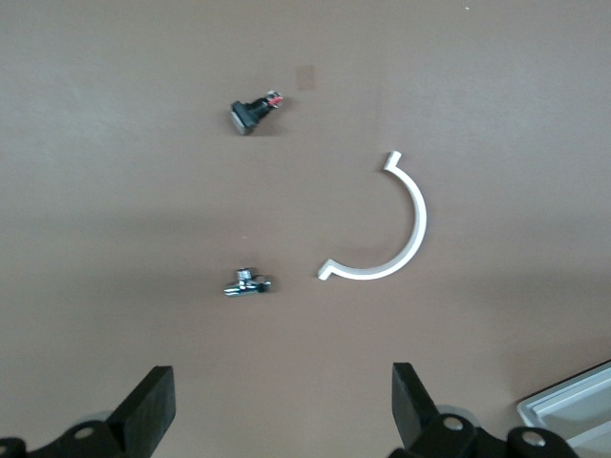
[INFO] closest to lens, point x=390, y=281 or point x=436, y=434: point x=436, y=434
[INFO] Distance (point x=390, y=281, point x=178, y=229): 0.304 metres
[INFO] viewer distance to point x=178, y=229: 0.508 metres
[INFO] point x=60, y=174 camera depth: 0.494 metres
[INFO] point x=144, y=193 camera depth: 0.498 metres
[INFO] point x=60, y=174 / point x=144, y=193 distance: 0.115 metres
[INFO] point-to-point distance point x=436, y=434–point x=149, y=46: 0.520 metres
